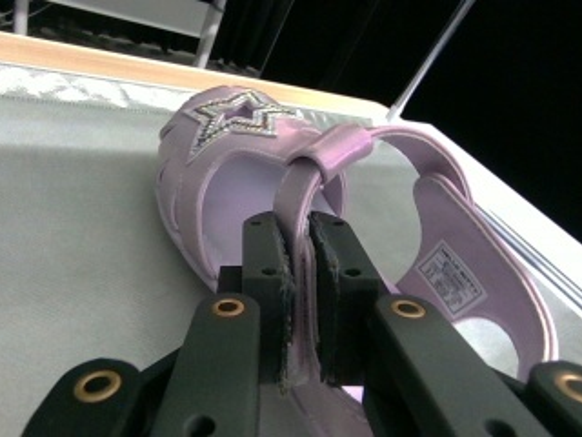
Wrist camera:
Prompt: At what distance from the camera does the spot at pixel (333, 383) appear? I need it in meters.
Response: 0.083 meters

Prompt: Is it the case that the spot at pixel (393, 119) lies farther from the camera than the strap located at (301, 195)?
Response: Yes

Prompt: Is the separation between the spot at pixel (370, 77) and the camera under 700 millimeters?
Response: No

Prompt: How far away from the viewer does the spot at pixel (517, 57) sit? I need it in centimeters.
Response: 98.0 centimeters

